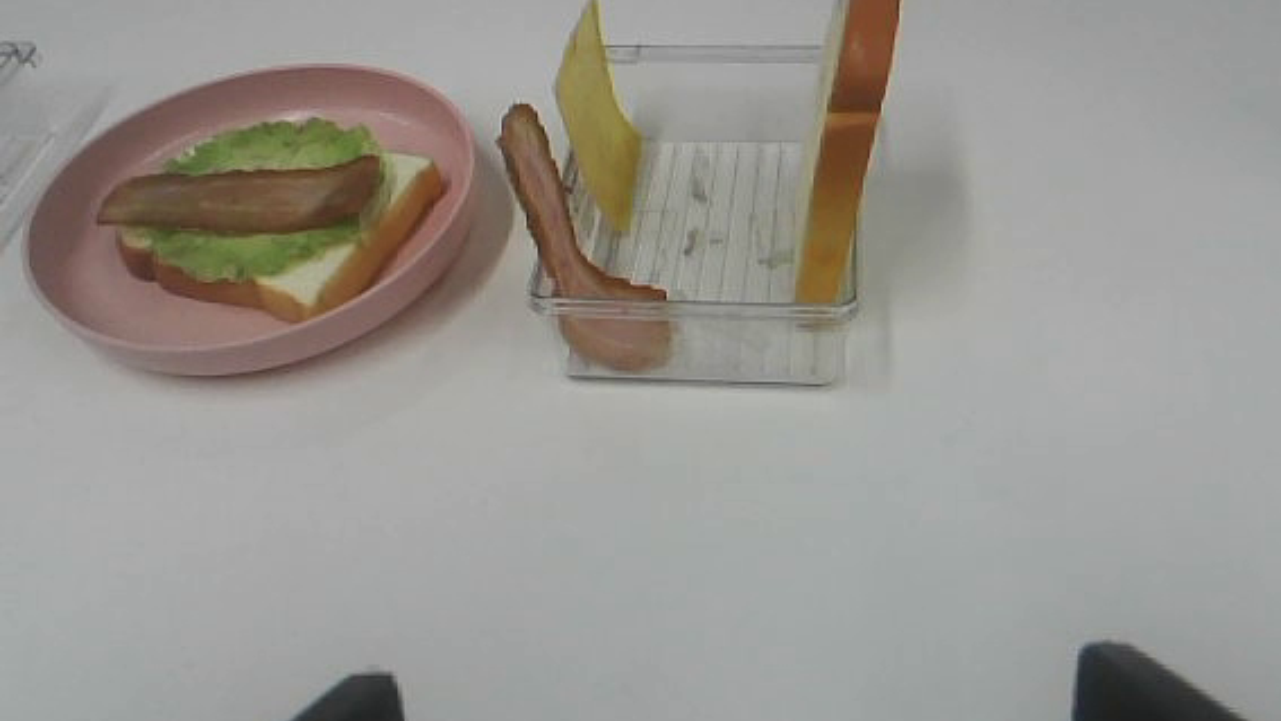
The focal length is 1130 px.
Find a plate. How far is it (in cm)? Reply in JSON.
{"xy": [132, 319], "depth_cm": 51.1}
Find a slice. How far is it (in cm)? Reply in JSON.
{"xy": [855, 66], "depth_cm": 41.6}
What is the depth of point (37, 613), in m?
0.42
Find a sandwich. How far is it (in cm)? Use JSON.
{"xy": [283, 213], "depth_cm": 51.6}
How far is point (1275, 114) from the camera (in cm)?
58.5
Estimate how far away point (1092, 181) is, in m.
0.56
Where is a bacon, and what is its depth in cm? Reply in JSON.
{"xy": [233, 202], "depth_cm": 52.2}
